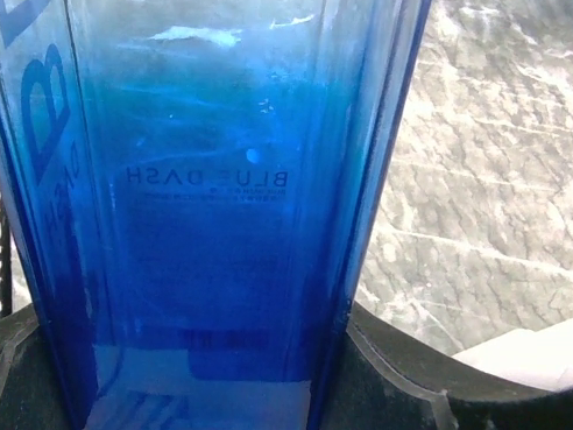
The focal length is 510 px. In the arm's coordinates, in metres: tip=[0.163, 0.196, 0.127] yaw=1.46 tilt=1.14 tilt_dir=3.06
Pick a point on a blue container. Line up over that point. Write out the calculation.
Blue container: at (188, 72)
Where the gripper would land: (200, 285)
Offset right in the picture ≈ 0.008 m (measured parallel to the ground, though from here the point appears left of the landing spot)
Offset up in the picture ≈ 0.015 m
Picture right, in the arm's axes = (cos(yaw), sin(yaw)) = (cos(1.46), sin(1.46)) = (0.111, 0.994)
Picture up, in the arm's axes = (-sin(yaw), cos(yaw)) = (-0.994, 0.111)
Move = offset right × picture right + offset up × picture up = 0.008 × (0.111, 0.994) + 0.015 × (-0.994, 0.111) = (-0.014, 0.010) m
Target = tip + move = (0.163, 0.196) + (-0.014, 0.010) = (0.149, 0.206) m
Distance to move = √((-0.014)² + 0.010²) = 0.017 m
Lined up before the move (within 0.02 m)? 0.017 < 0.02, so yes
